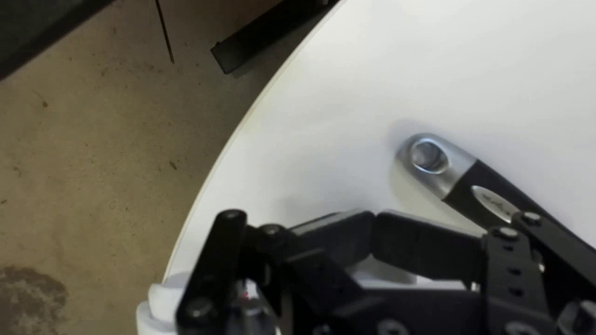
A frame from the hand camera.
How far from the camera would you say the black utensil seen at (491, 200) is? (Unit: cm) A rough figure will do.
roughly 18 centimeters
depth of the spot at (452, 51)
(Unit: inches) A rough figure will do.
roughly 7 inches
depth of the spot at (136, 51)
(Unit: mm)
roughly 939 millimeters
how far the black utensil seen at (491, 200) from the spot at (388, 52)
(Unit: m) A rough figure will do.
roughly 0.09 meters
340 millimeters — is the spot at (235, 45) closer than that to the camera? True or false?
false
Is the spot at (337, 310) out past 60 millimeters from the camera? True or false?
true
